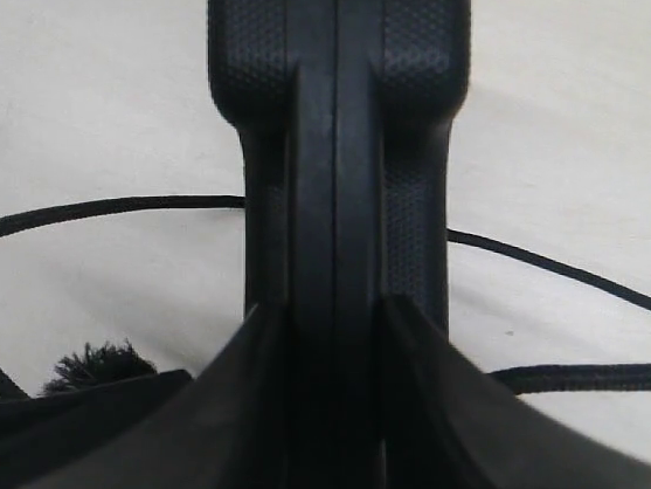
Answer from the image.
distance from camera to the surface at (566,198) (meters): 0.320
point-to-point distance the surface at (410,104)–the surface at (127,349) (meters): 0.255
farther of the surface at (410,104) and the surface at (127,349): surface at (127,349)
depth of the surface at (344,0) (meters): 0.113
